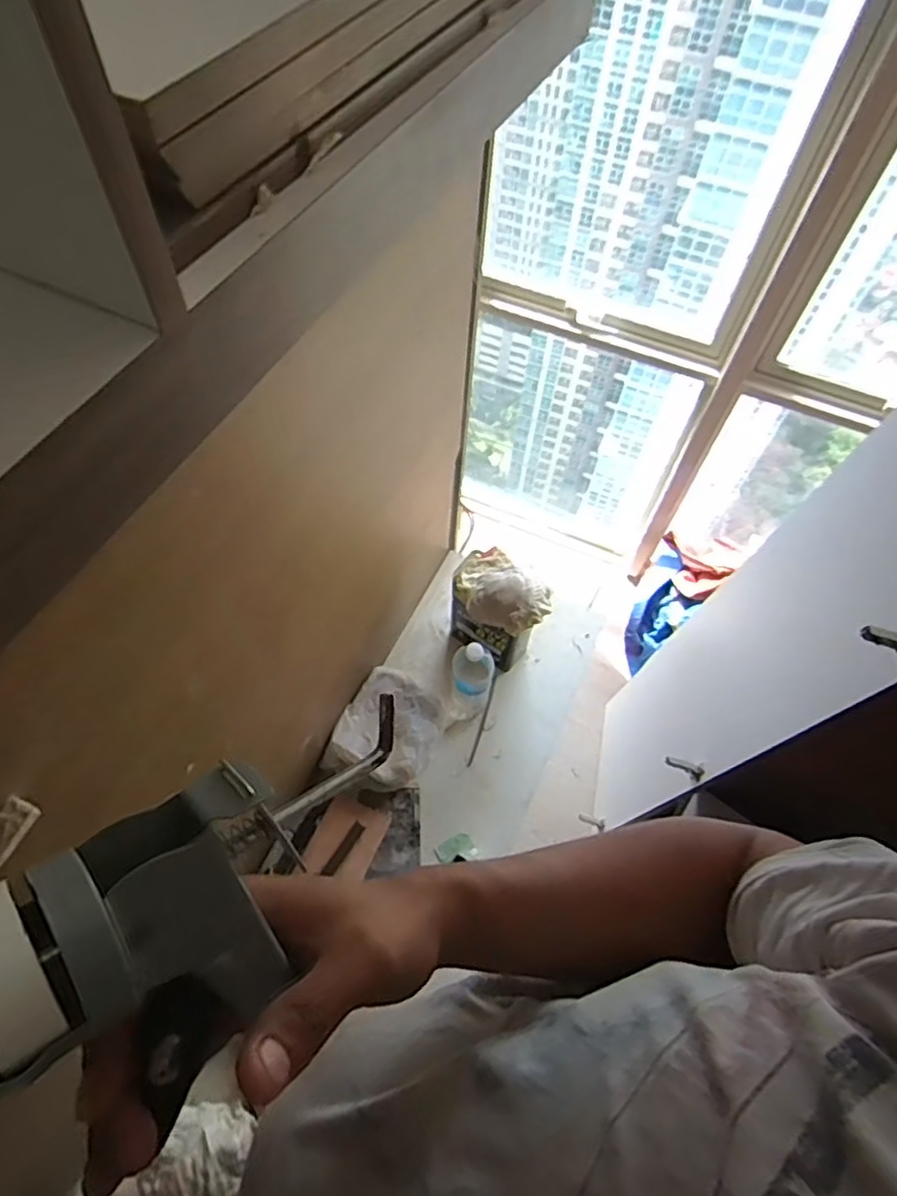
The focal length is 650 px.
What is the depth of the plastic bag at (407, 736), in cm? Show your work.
Endpoints: (417, 681), (367, 787)
True span ≈ 23.5 cm
Span in the image = sqrt((417 - 367)^2 + (787 - 681)^2) = 117 px
Distance = focal length * true span / span in the image = 650 * 23.5 / 117 = 130.6 cm
